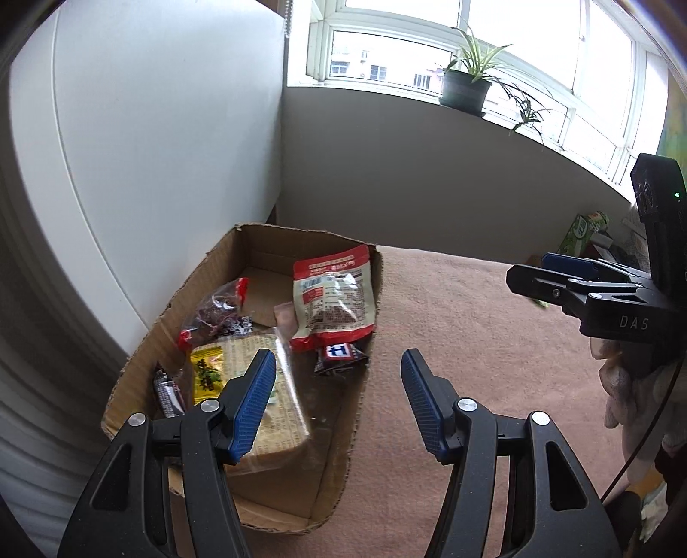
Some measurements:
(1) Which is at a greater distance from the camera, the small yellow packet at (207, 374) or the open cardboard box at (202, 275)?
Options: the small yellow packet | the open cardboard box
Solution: the open cardboard box
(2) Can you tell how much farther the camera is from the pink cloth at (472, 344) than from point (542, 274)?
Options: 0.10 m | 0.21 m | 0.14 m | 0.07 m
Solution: 0.14 m
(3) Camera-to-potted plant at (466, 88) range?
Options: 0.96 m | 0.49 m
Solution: 0.49 m
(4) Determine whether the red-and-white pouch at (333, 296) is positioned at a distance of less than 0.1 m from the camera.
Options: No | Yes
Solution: No
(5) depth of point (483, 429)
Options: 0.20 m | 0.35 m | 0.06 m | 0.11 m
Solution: 0.06 m
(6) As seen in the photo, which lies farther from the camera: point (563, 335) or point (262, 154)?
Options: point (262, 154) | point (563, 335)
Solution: point (262, 154)
